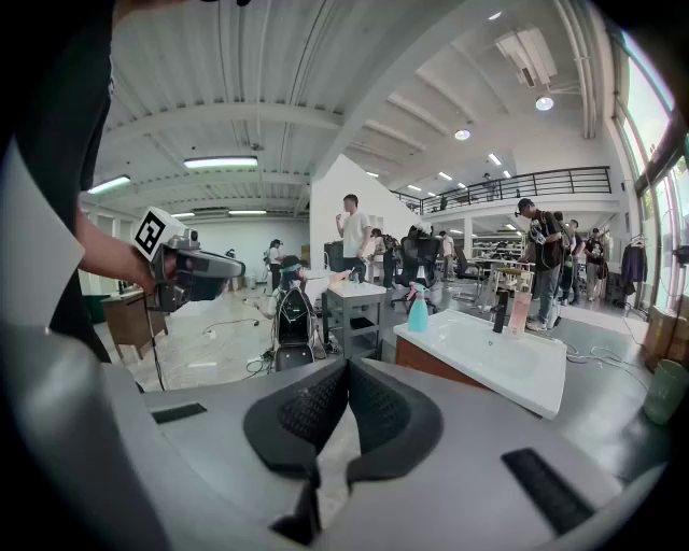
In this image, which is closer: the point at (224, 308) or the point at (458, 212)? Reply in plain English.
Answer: It looks like the point at (224, 308) is nearer.
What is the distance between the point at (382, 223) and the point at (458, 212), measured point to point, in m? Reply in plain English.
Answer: About 4.01 m apart.
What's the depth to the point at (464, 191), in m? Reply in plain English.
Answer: 5.84 m from the camera.
